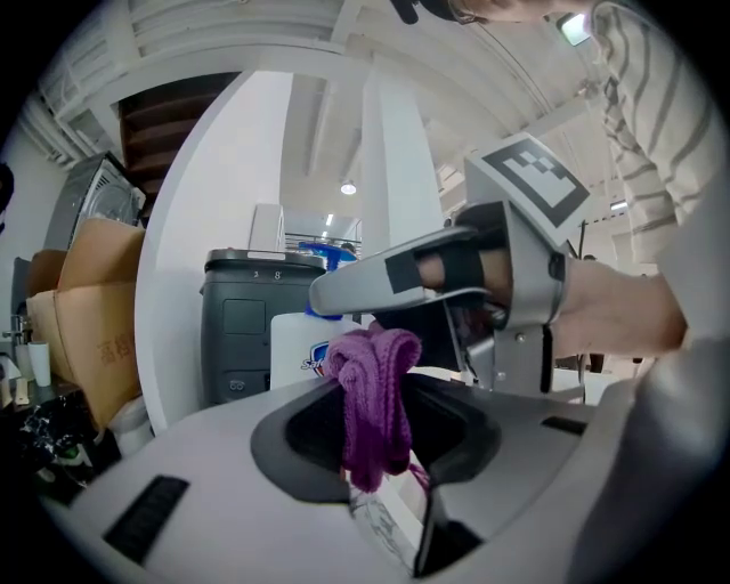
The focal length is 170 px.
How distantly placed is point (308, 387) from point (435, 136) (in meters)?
5.608

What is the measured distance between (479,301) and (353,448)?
109 millimetres

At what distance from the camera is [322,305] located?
0.355 feet

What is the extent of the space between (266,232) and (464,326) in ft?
6.201

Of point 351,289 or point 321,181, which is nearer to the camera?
point 351,289

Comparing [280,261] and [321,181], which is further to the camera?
[321,181]

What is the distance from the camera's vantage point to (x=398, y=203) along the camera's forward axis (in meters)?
0.469

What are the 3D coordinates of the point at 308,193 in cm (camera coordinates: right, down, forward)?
(-193.3, -321.1, 499.2)

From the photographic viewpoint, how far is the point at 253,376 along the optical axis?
51.6 centimetres

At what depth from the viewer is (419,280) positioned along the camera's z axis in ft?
0.266

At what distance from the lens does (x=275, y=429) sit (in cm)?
4.4

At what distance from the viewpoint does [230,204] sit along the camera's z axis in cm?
92.5

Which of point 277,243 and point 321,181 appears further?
point 321,181

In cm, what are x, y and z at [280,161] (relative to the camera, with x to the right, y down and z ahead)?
(-142.3, -211.7, 221.6)

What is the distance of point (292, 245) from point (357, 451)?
614.7 centimetres

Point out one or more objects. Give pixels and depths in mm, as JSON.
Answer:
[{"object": "purple cloth", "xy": [375, 400], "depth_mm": 77}]

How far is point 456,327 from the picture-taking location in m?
0.117

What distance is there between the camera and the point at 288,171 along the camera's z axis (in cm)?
433.4
